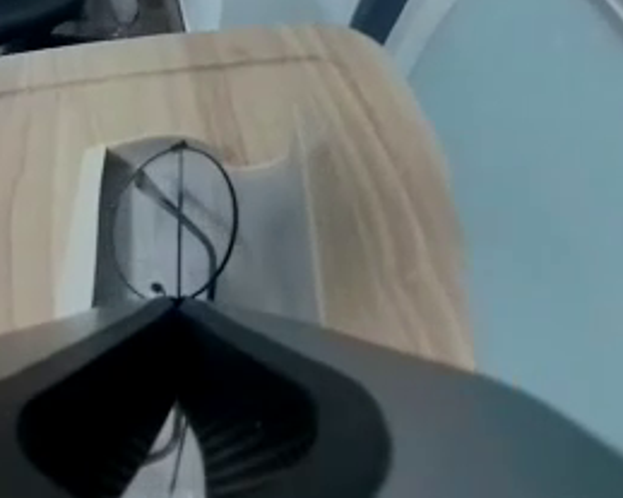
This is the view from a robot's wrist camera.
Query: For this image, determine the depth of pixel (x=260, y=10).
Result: 0.486 m.
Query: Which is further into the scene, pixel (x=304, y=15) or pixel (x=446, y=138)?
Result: Pixel (x=446, y=138).
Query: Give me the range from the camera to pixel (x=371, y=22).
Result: 0.572 m.
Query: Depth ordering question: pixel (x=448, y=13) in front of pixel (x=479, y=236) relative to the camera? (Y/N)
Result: Y.
